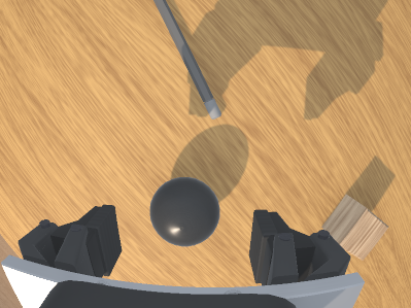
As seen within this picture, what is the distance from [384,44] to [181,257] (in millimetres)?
232

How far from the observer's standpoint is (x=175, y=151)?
6.43 inches

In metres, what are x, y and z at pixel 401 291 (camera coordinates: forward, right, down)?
(0.196, 0.227, 0.166)

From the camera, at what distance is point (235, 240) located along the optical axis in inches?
6.94

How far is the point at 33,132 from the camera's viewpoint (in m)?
0.161

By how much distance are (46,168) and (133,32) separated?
12.1 centimetres

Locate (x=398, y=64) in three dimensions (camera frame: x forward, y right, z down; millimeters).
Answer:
(149, 156, -71)

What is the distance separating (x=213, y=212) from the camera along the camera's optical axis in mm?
136

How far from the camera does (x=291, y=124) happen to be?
6.28 inches

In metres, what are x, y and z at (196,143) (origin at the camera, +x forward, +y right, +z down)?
(0.162, -0.006, -0.007)

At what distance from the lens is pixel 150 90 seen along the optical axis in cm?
15.6

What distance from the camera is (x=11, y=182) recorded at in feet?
0.557

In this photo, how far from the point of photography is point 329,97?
15.5 cm

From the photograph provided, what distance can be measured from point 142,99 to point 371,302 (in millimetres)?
301

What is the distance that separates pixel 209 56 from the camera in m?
0.151
